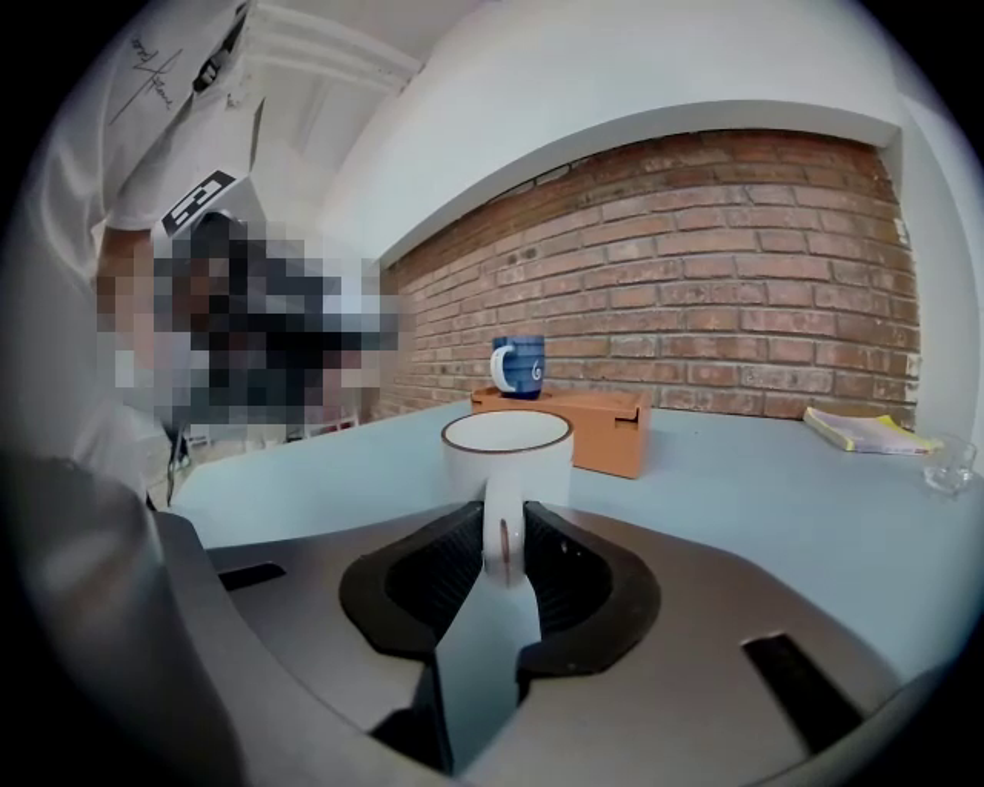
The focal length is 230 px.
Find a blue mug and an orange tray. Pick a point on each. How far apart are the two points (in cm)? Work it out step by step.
Blue mug: pixel (520, 366), depth ≈ 30.7 cm
Orange tray: pixel (594, 420), depth ≈ 24.0 cm
Offset across the image ≈ 9.9 cm
Depth offset = 30.7 − 24.0 = 6.7 cm
Distance = √(offset across the image² + depth offset²) = √(9.9² + 6.7²) = 12.0 cm
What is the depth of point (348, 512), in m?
0.192
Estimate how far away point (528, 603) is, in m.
0.107
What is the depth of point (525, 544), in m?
0.096
